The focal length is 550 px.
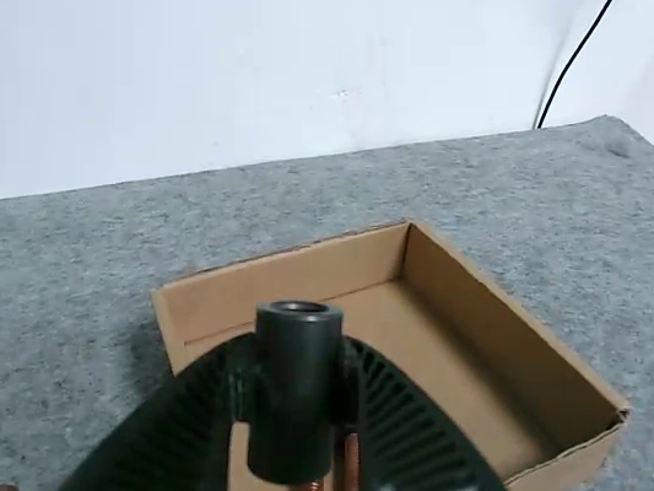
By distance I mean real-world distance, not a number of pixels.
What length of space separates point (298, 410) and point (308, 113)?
1.185 feet

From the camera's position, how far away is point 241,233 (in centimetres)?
37.1

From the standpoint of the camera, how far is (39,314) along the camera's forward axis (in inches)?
12.04

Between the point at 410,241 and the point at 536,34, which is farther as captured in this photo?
the point at 536,34

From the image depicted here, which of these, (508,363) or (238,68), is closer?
(508,363)

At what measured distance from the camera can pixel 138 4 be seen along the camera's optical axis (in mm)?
369

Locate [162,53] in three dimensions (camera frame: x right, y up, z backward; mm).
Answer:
(-116, 135, -391)

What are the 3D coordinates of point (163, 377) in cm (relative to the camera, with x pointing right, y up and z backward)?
(-7.9, -6.4, -26.9)

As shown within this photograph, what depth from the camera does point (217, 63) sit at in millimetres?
405

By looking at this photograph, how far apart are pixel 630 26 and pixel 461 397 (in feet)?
1.317

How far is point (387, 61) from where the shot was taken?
442mm

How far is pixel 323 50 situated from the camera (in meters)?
0.423

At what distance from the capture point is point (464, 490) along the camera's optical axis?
0.081 m

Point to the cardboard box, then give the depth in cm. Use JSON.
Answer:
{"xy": [459, 318], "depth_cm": 28.1}

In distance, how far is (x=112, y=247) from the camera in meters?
0.358

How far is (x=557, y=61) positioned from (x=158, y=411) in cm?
49.3

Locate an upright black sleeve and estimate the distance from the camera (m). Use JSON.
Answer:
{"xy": [295, 397], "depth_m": 0.113}

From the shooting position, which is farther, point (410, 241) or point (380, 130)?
point (380, 130)

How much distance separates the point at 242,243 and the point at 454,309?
0.486 ft
